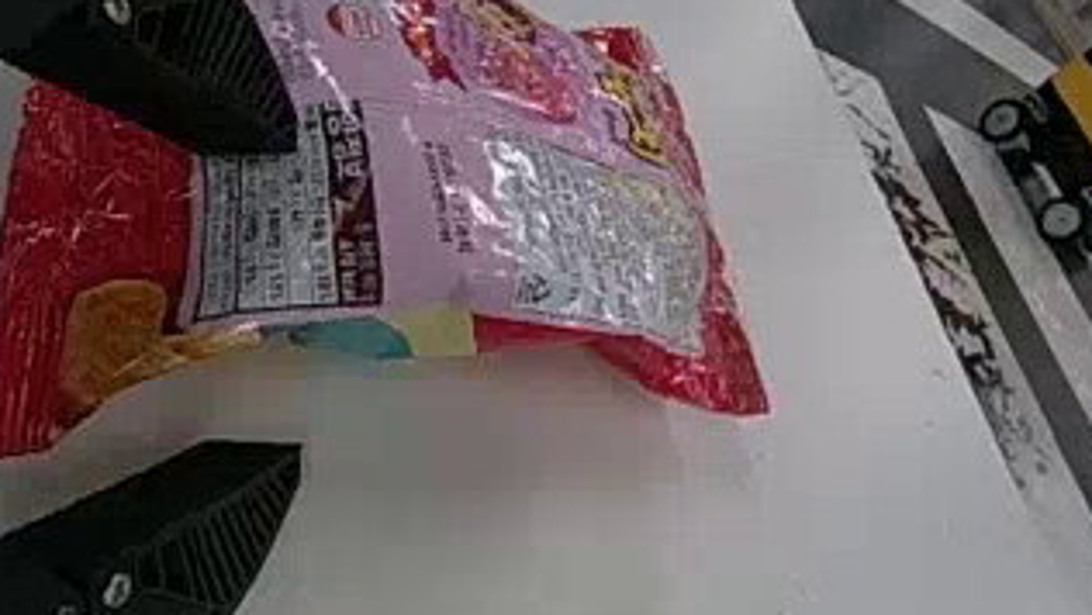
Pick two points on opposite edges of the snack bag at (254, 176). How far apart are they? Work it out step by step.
Physical size ~ 21.2 cm
Endpoints: (11, 191), (691, 151)
Size in the image = sqrt((691 - 11)**2 + (191 - 151)**2) = 681 px
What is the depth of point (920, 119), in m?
3.029
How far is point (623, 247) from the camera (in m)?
0.222
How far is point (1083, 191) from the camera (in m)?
3.092
